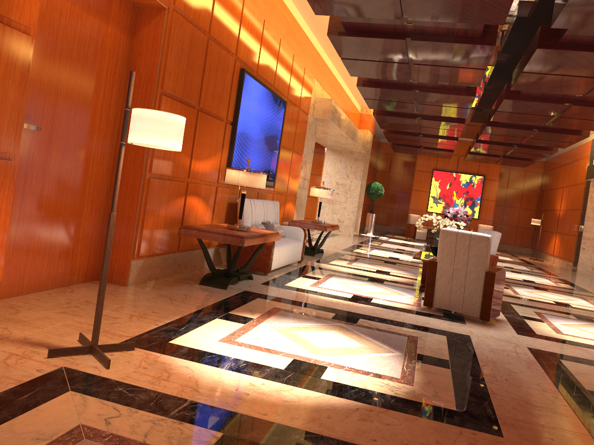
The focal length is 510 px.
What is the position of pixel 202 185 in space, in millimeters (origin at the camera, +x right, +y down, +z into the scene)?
(-1099, -197, 5995)

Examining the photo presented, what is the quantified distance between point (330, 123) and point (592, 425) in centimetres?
889

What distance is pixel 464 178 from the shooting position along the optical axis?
2029cm

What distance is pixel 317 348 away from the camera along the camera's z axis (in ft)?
12.3

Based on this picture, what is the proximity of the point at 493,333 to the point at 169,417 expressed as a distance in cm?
379

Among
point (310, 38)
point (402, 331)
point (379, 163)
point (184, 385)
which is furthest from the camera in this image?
point (379, 163)

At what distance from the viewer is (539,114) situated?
388 inches

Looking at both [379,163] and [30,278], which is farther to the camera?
[379,163]

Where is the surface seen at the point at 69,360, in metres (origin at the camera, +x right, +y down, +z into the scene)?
(-1.26, 0.88, 2.85)

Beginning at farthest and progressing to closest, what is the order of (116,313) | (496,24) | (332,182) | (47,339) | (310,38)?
(332,182)
(310,38)
(496,24)
(116,313)
(47,339)

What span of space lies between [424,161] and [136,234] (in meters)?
17.3

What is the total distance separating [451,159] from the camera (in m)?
20.5

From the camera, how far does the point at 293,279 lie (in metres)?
6.60

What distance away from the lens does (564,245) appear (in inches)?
655

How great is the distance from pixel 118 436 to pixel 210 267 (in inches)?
136

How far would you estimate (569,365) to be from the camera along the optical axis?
14.2ft

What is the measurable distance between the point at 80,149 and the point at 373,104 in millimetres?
7896

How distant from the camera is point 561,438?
276 centimetres

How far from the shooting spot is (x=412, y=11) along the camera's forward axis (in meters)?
5.68

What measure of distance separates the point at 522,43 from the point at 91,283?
7.72 metres

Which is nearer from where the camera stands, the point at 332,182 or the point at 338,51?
the point at 338,51

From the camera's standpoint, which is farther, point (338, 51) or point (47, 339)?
point (338, 51)

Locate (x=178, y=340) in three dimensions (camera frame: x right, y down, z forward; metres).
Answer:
(-0.79, 0.94, 3.46)
